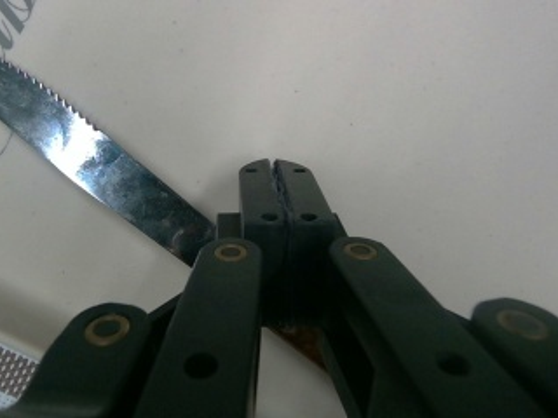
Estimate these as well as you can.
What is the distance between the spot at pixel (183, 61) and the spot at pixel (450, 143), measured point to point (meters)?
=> 0.079 m
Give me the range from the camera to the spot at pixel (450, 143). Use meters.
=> 0.114 m
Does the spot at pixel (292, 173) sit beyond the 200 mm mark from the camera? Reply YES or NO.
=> NO
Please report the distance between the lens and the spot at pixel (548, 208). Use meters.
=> 0.119 m
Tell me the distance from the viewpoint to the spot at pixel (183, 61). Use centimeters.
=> 10.0 cm
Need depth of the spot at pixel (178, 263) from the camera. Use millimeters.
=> 94 mm
